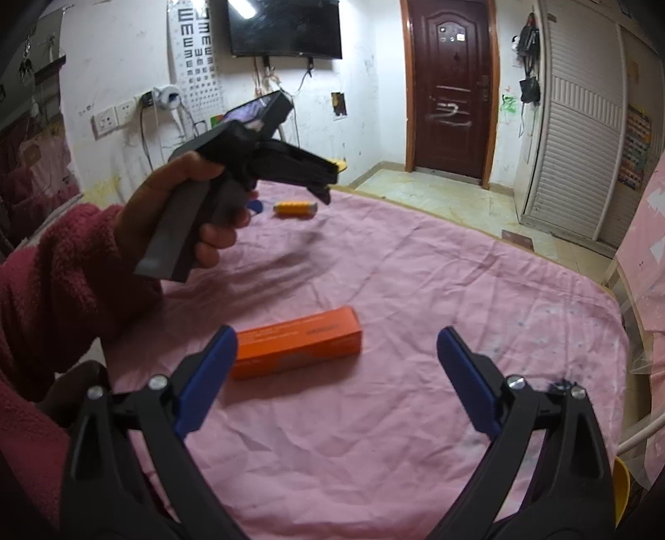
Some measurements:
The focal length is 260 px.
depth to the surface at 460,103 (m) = 1.90
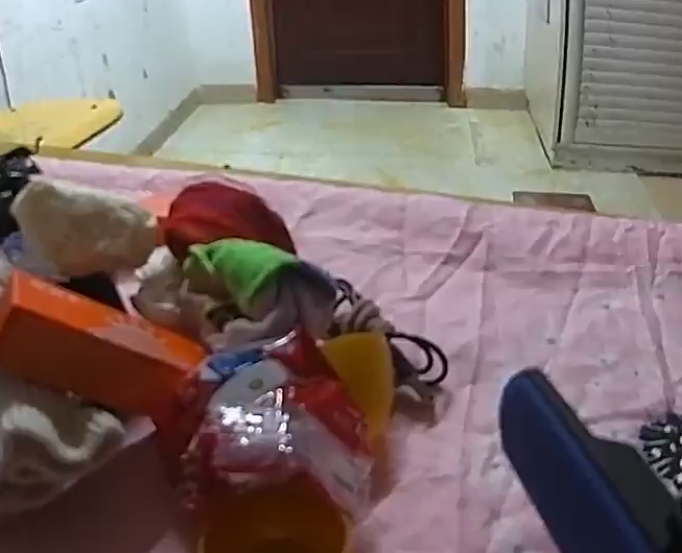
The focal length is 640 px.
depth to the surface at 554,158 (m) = 2.14
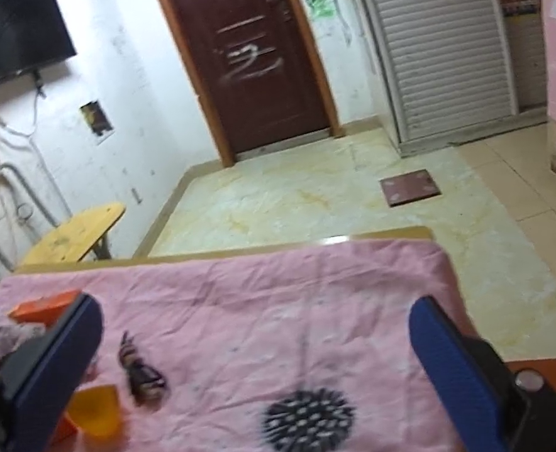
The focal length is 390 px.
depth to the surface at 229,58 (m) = 2.50
